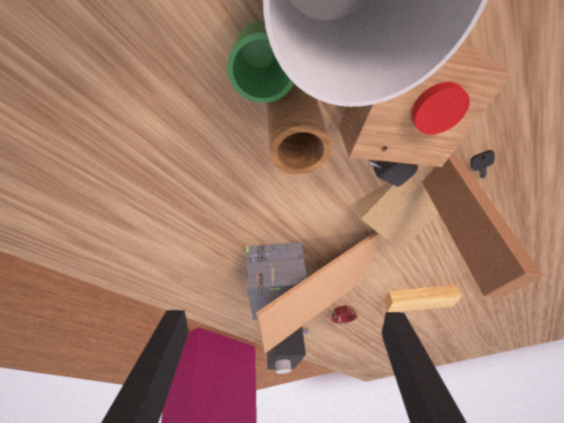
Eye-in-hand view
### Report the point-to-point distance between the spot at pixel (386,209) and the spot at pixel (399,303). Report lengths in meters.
0.285m

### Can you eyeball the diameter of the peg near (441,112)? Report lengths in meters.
0.038m

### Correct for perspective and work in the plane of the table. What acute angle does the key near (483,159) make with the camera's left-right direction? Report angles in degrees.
62 deg

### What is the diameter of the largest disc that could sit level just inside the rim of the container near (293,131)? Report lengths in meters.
0.033m

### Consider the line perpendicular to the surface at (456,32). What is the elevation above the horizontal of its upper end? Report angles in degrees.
1 deg

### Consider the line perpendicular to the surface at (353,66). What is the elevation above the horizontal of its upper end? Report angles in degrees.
4 deg

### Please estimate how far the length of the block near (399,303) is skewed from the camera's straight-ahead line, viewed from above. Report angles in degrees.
88 deg

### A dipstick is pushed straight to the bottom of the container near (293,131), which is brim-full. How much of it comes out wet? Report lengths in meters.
0.066m

